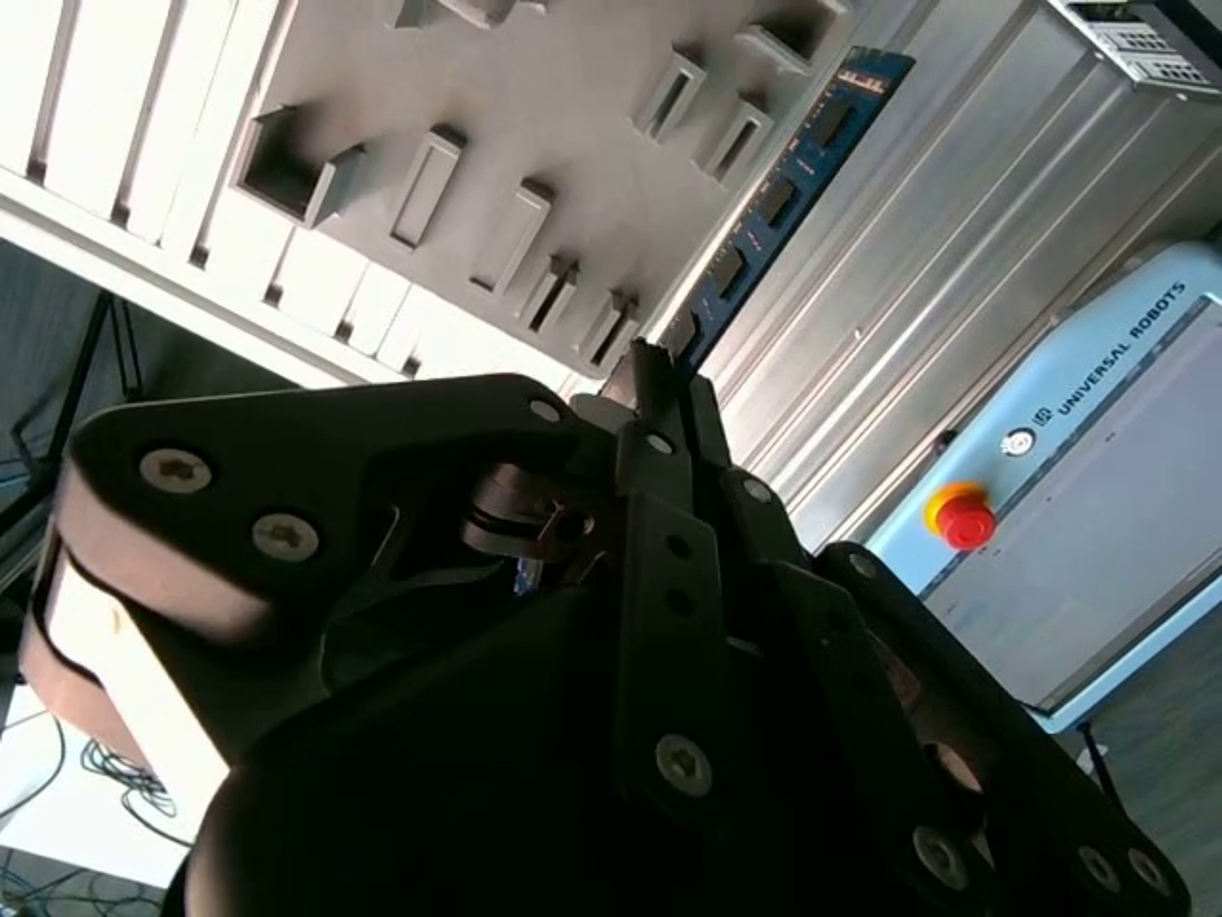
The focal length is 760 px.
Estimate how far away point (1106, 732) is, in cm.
186.6
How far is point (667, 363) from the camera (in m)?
0.16
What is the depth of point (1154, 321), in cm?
36.6
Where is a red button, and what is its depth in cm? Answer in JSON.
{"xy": [965, 520], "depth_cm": 40.0}
